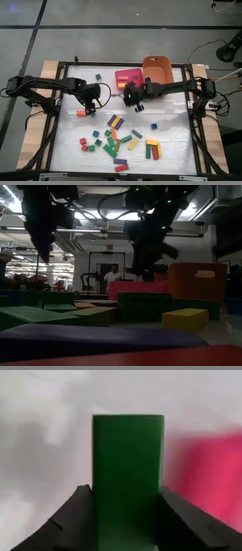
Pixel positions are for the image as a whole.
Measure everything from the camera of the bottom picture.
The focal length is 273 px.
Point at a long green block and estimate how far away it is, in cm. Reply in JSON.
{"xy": [128, 502], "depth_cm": 8.9}
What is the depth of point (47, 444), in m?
0.182
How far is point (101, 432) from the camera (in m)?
0.087
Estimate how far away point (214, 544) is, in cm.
6.2
